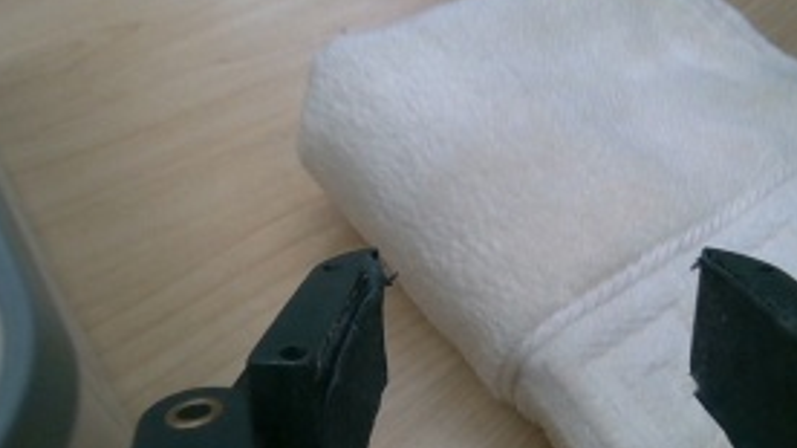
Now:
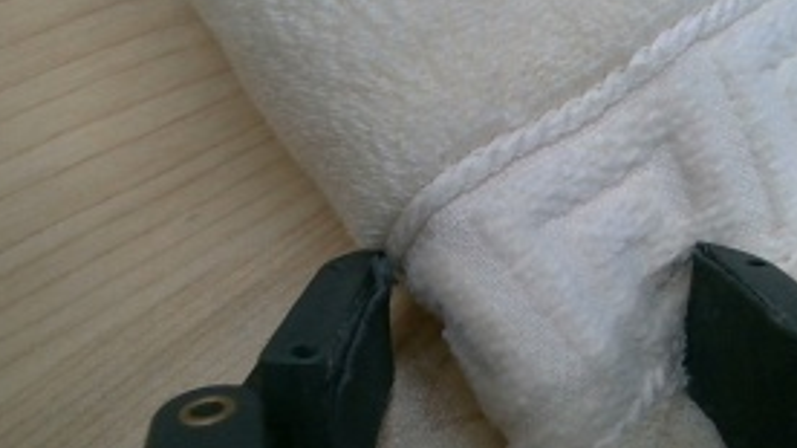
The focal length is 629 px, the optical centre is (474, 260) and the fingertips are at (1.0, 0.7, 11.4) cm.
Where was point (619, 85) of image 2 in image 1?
[633, 273]
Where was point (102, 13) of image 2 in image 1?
[300, 242]
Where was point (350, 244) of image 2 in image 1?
[481, 385]
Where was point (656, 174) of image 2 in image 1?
[667, 325]
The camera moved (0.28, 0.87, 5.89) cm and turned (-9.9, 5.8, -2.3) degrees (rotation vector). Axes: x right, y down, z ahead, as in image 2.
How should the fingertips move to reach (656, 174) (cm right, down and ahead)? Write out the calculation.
In image 1: (667, 325)
Lens distortion: small
With the camera's turn undone = (667, 325) rotated by (9.9, -5.8, 2.3) degrees = (598, 222)
Shift in x = 598 - 656 = -58 px
Pixels from centre = 598 - 474 = 124 px
Depth = (focal length × move right - pixels from centre × move ahead) / shift = (629 × 0.28 - 124 × 5.89) / (-58) = (176.12 - 730.36) / (-58) = -554.24 / (-58) = 9.6 cm
Right of the camera = (x - centre x) × depth / focal length = (656 - 474) × 9.6 / 629 = 2.8 cm
Down from the camera = (y - centre y) × depth / focal length = (174 - 260) × 9.6 / 629 = -1.3 cm
Offset = (right, down, depth) - fingertips = (2.8, -1.3, 9.6) - (1.0, 0.7, 11.4) = (1.8, -2.0, -1.8) cm
Would the fingertips close on that exact spot? no
